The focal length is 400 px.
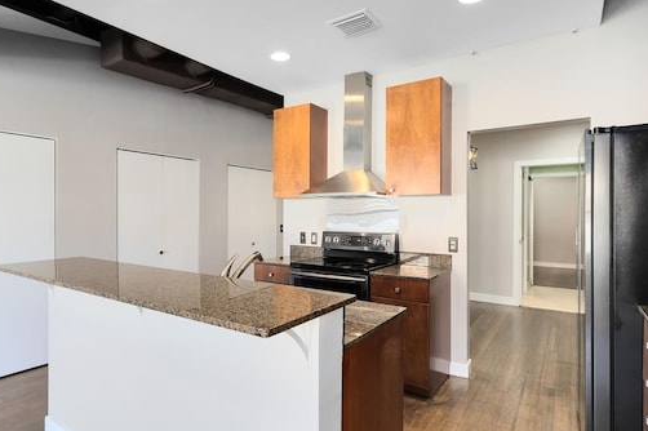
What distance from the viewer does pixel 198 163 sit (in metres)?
4.84

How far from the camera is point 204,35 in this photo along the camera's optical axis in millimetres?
2681

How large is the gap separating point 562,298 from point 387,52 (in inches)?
197

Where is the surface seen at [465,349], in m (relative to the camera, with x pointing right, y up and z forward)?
(1.11, -1.06, 3.35)

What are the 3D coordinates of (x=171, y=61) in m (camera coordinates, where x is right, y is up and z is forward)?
(-1.43, 1.44, 3.61)

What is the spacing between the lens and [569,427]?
104 inches

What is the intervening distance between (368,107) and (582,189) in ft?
6.22

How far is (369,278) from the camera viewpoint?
10.1ft

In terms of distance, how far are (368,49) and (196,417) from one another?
8.70ft

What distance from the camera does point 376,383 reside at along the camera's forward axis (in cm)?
161

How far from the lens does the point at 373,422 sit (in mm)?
1592

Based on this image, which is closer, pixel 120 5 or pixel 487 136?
pixel 120 5

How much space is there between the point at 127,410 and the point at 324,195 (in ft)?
7.23

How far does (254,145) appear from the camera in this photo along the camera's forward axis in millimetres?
5725

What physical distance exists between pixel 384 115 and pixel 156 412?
2886 millimetres

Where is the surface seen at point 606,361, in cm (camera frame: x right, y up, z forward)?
(133, -69, 206)

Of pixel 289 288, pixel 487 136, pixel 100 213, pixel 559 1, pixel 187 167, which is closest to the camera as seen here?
pixel 289 288

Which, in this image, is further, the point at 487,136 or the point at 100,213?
the point at 487,136

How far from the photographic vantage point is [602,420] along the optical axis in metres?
2.09

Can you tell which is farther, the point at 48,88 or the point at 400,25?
the point at 48,88

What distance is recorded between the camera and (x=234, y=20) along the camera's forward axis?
2.48 meters

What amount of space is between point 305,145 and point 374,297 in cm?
153

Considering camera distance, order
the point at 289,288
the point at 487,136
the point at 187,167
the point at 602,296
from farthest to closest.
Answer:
1. the point at 487,136
2. the point at 187,167
3. the point at 602,296
4. the point at 289,288
